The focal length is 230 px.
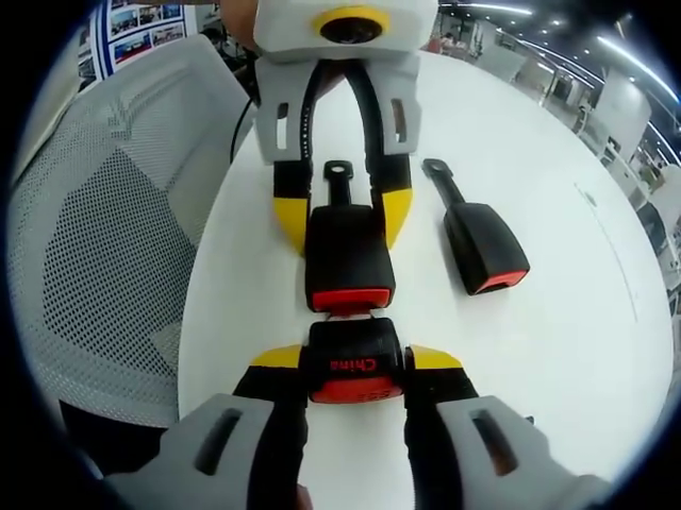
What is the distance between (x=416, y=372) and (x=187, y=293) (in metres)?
0.164

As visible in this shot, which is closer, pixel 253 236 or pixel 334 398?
pixel 334 398

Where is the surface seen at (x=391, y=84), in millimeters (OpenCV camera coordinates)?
(25, -98, 100)

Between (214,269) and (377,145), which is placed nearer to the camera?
(377,145)

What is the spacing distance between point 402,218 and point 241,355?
140 mm

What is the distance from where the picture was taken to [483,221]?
15.0cm

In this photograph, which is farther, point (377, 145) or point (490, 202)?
point (490, 202)

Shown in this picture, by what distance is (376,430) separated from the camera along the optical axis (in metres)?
0.101

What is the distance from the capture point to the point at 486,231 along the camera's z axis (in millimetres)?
145

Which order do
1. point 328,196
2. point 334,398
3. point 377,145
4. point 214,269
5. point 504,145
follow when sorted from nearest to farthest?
point 334,398
point 377,145
point 214,269
point 328,196
point 504,145

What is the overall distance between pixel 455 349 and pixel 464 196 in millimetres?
149

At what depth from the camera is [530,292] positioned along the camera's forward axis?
0.490 feet

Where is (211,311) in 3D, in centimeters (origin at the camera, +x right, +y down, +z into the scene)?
(-9.6, 4.0, 13.6)

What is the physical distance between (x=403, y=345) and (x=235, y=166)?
0.247m

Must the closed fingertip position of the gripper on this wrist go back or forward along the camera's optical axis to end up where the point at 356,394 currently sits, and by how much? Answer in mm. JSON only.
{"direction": "back", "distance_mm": 30}

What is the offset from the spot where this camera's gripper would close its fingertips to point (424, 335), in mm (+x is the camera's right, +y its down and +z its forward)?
(46, -10, 8)

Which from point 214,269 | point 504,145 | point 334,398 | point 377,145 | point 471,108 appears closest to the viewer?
point 334,398

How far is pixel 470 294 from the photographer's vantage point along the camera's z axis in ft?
0.469

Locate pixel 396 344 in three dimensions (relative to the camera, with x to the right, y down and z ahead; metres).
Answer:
(0.026, 0.047, 0.110)

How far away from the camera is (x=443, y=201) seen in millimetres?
195

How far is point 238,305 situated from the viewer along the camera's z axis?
0.460 ft

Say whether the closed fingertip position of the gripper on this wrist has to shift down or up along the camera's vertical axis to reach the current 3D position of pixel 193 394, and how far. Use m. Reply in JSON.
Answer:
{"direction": "down", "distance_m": 0.031}

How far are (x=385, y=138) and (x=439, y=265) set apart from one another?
0.327 ft

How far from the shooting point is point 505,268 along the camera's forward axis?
0.413ft

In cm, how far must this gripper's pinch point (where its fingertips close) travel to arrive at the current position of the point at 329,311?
3.2

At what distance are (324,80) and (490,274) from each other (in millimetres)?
163

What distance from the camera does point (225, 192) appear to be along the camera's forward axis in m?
0.200
